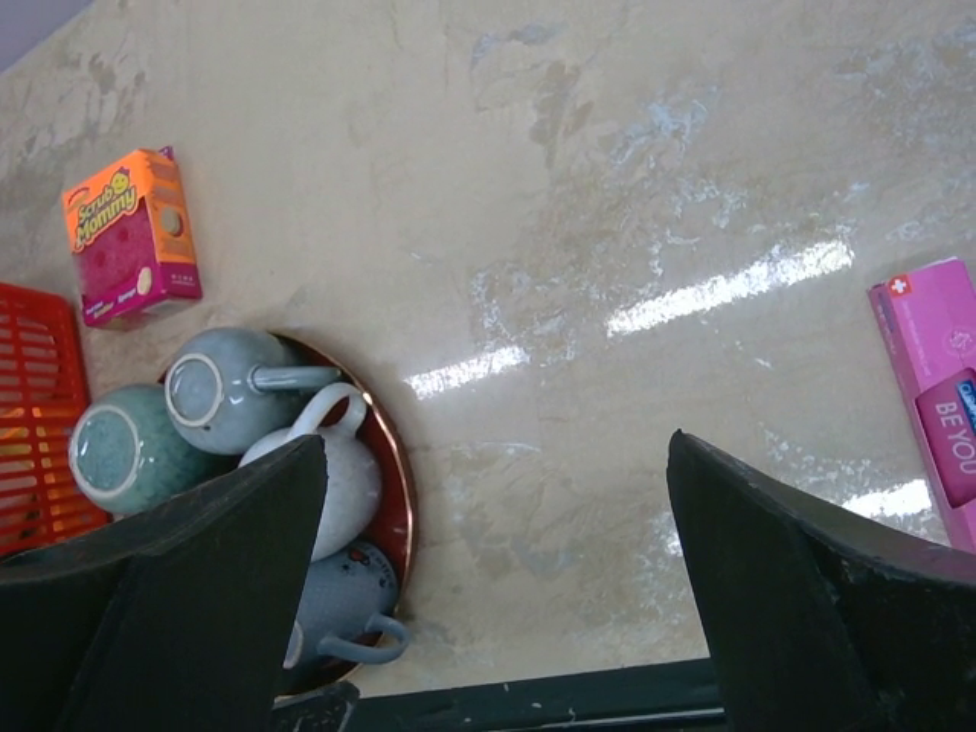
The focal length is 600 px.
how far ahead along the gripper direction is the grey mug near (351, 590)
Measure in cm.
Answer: Still 7.0 centimetres.
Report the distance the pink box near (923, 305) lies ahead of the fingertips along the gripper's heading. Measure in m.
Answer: About 0.146 metres, forward only.
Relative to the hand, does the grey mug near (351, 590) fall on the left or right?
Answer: Going by the photo, left.
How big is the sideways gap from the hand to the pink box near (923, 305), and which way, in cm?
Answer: Best guess: 22.4 centimetres right.
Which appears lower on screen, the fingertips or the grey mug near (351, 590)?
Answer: In the frame, the grey mug near (351, 590) appears lower than the fingertips.
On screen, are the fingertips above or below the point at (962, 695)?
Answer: In the camera image, the fingertips are above the point at (962, 695).
